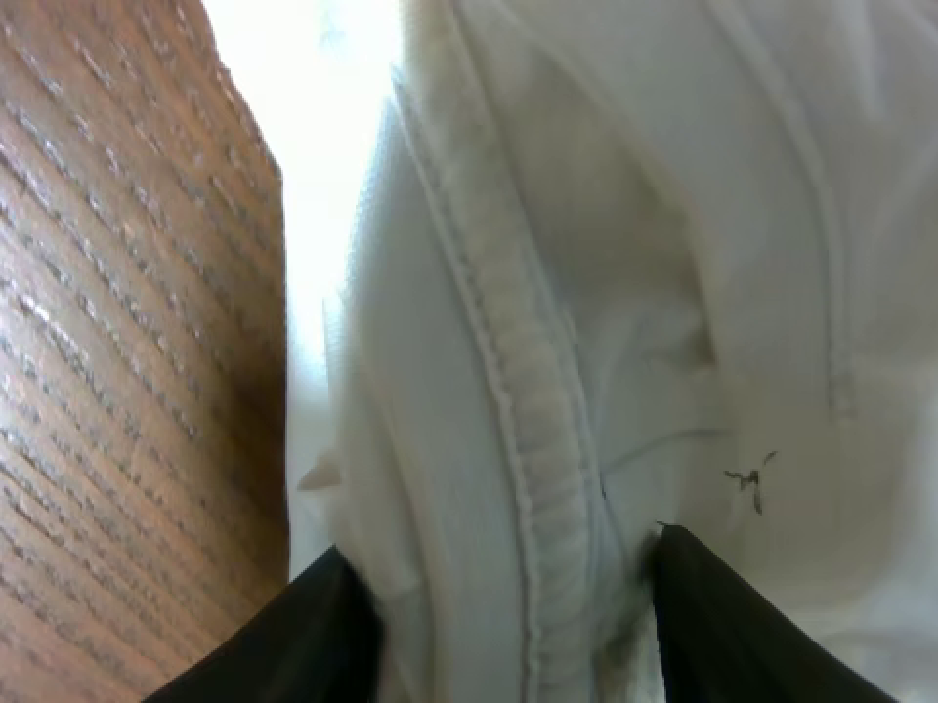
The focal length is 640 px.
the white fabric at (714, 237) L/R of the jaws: right
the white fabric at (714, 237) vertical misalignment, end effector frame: up 4.9 cm
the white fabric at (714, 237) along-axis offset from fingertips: 1.4 cm
